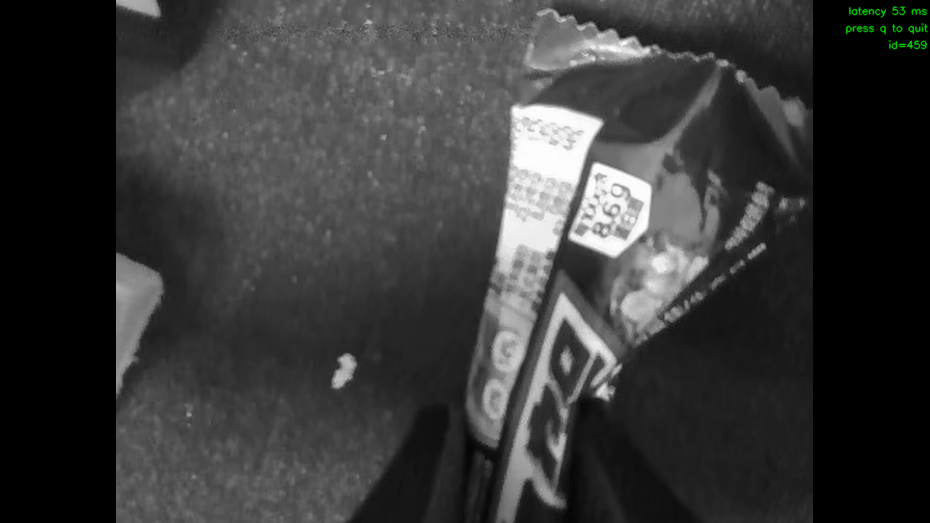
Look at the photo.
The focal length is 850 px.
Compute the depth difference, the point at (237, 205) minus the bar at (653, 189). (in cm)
about 2.7 cm

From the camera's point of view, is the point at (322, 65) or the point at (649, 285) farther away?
the point at (322, 65)

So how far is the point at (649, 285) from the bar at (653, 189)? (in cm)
about 1.1 cm

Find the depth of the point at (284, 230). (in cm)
about 12.7 cm

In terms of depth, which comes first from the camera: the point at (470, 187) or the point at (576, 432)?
the point at (576, 432)

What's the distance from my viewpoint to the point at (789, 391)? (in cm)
about 13.0 cm

